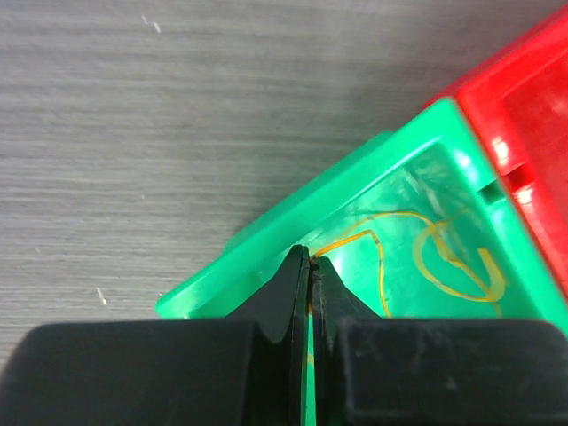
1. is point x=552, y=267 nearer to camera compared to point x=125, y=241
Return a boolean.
true
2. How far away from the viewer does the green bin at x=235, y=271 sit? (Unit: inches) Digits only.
5.1
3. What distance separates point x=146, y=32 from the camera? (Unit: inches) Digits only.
7.3
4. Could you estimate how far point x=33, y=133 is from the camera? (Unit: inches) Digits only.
7.9
